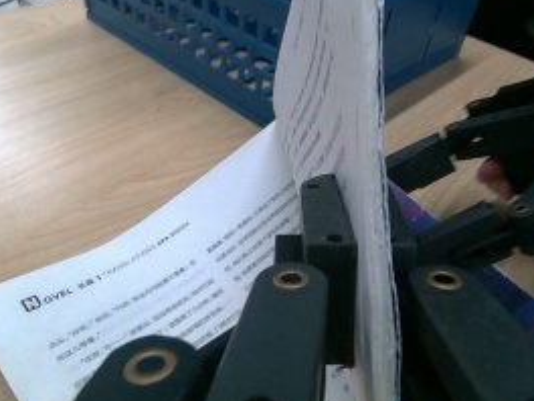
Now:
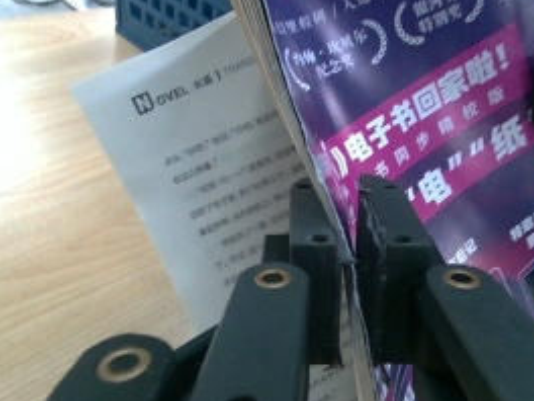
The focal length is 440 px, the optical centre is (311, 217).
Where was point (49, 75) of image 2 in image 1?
[17, 68]
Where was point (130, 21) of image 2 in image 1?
[98, 5]
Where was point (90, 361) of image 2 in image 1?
on the gripper
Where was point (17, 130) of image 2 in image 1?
out of view
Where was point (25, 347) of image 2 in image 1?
out of view
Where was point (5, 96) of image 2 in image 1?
out of view
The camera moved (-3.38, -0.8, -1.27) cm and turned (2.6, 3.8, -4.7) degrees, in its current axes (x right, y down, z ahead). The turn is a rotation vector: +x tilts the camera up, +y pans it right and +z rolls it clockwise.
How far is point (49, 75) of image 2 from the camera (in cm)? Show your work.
In image 1: (17, 68)
Lens distortion: small
With the camera's turn undone = (17, 68) rotated by (-2.6, -3.8, 4.7) degrees = (-9, 58)
Parallax in x = -9 - 49 = -58 px
Pixels from centre = -9 - 311 = -320 px
Depth = (focal length * move right - pixels from centre * move ahead) / parallax = (440 * (-3.38) - (-320) * (-1.27)) / (-58) = (-1487.2 - 406.4) / (-58) = -1893.6 / (-58) = 32.6 cm
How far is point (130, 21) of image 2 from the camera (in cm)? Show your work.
In image 1: (98, 5)
Lens distortion: small
With the camera's turn undone = (98, 5) rotated by (-2.6, -3.8, 4.7) degrees = (84, 5)
Parallax in x = 84 - 130 = -46 px
Pixels from centre = 84 - 311 = -227 px
Depth = (focal length * move right - pixels from centre * move ahead) / parallax = (440 * (-3.38) - (-227) * (-1.27)) / (-46) = (-1487.2 - 288.29) / (-46) = -1775.49 / (-46) = 38.6 cm
